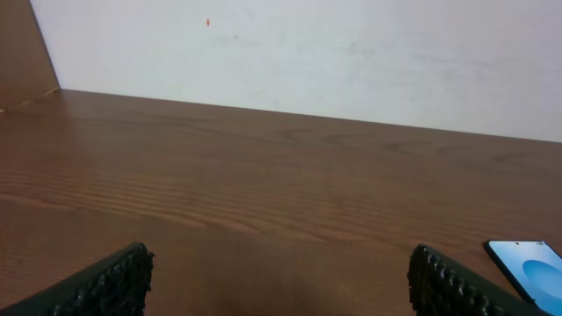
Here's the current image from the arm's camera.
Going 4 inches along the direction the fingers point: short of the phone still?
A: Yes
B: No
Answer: A
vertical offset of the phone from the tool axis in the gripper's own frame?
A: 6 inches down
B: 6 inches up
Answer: A
